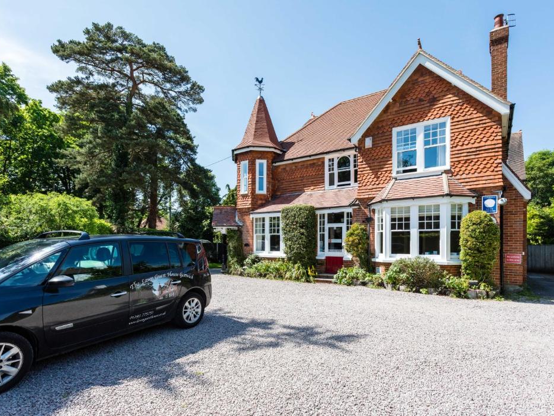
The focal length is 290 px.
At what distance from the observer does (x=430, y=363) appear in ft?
14.2

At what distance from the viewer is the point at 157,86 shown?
76.4ft

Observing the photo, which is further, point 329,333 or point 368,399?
point 329,333

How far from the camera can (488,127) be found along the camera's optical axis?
32.9ft

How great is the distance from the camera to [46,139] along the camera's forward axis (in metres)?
28.9

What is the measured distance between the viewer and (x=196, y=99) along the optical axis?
24.0 metres

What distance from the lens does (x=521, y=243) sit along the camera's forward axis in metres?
9.54

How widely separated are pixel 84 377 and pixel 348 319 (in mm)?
4988

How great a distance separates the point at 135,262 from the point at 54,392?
2.02m

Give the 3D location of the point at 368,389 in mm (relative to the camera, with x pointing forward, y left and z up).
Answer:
(3592, -1127, -2231)

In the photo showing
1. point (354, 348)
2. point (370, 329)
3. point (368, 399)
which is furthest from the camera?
point (370, 329)

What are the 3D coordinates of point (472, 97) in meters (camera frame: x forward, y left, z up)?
(10.32, -6.99, 3.94)

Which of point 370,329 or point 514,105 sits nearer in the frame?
point 370,329

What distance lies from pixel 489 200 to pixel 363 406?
9210 millimetres

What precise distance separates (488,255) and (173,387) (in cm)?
959

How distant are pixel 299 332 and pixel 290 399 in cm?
245

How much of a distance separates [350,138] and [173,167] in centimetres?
1555

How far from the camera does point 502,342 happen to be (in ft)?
17.1

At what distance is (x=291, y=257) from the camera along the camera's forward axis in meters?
13.6

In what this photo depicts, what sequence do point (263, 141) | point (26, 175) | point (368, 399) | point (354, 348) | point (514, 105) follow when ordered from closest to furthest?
point (368, 399) → point (354, 348) → point (514, 105) → point (263, 141) → point (26, 175)

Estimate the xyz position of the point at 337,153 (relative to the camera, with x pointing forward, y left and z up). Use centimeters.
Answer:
(1435, -298, 268)

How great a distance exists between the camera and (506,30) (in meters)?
11.9

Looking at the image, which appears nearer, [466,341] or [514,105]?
[466,341]
